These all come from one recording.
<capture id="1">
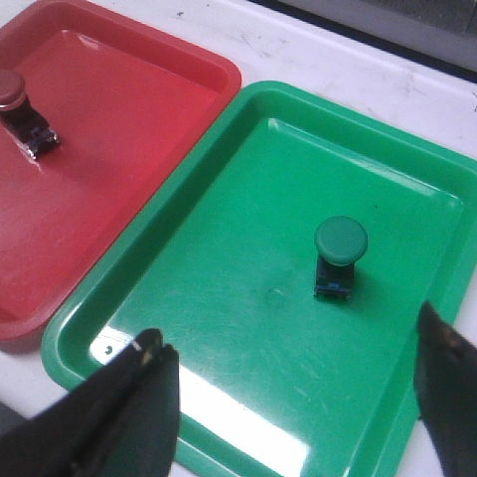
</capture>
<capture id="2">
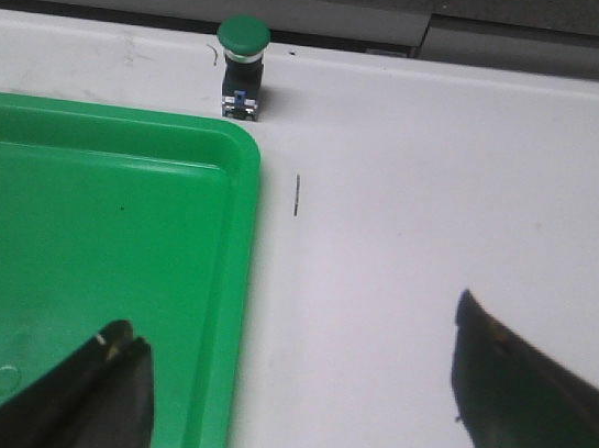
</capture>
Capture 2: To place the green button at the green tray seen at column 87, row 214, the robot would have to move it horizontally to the left in the image.
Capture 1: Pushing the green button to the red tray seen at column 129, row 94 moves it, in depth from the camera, farther
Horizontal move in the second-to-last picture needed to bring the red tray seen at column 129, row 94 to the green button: right.
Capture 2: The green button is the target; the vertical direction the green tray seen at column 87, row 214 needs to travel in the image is up.
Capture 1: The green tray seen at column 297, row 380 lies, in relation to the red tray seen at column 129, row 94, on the right side of it in the image.
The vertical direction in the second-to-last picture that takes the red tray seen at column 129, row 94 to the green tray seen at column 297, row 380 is down.
